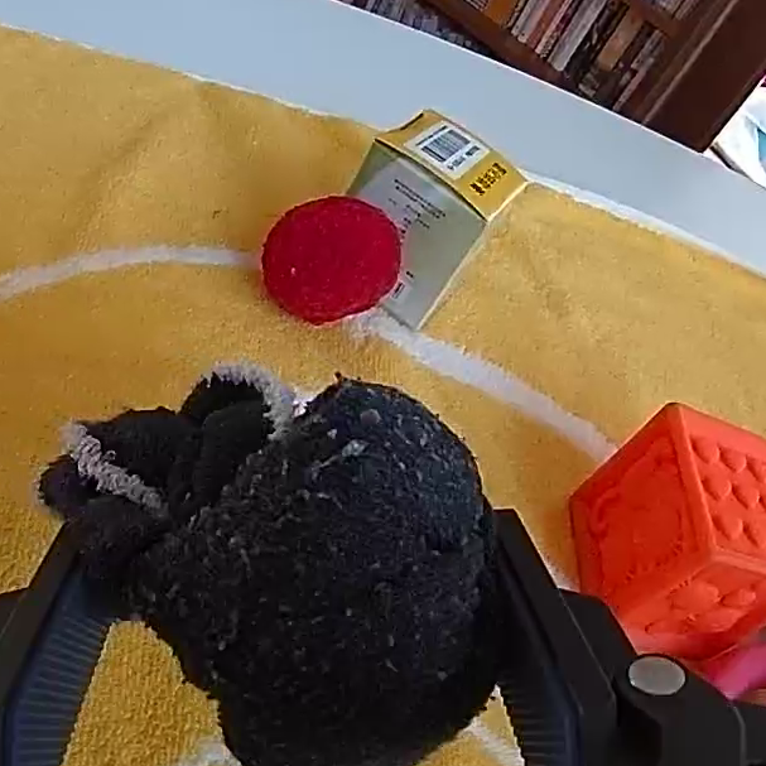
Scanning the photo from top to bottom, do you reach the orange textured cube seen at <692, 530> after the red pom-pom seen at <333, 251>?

Yes

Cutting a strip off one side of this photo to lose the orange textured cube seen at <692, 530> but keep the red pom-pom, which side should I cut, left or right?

Right

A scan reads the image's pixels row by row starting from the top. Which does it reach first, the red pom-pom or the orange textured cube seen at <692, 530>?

The red pom-pom

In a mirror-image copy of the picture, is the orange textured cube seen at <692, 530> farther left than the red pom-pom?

Yes

